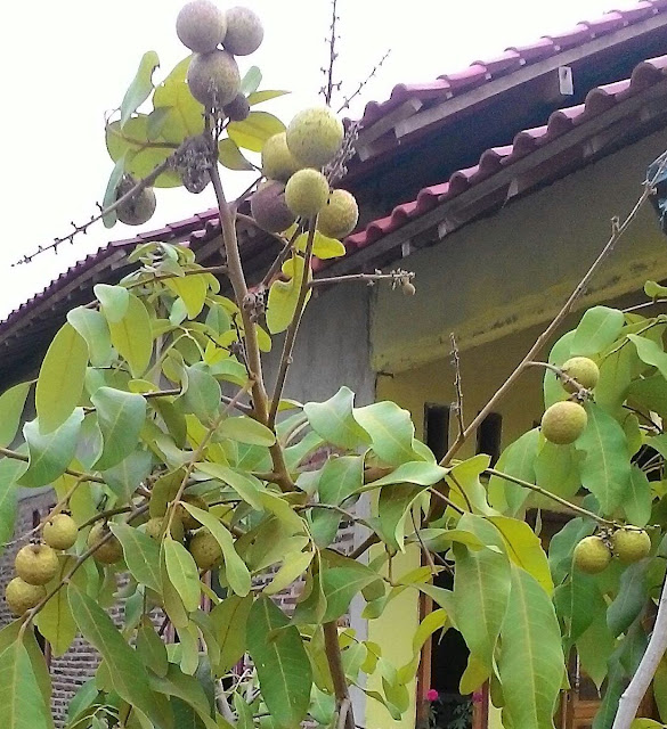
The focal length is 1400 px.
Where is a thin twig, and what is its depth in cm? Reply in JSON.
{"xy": [556, 319], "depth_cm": 72.8}
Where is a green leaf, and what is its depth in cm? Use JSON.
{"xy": [480, 590], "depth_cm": 64.3}
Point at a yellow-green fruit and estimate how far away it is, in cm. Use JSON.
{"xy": [315, 137], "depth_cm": 68.7}
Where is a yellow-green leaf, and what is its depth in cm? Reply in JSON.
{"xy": [60, 378], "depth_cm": 68.6}
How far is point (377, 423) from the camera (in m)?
0.685
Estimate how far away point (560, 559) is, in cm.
84.3
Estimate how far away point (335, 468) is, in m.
0.699
